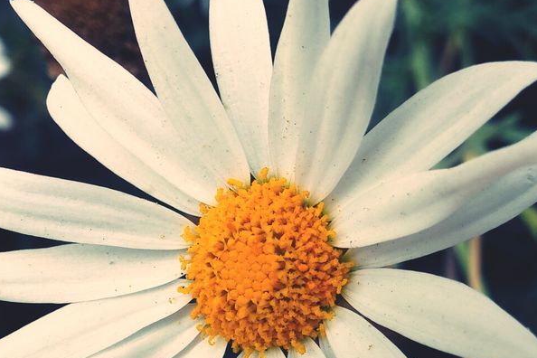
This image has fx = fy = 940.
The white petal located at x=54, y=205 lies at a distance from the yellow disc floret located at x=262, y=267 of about 1.5 cm.
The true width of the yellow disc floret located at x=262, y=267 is 1.3 cm.
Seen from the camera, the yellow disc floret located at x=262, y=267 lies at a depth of 6.3 cm.
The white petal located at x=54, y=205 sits 6.4 cm from the camera.
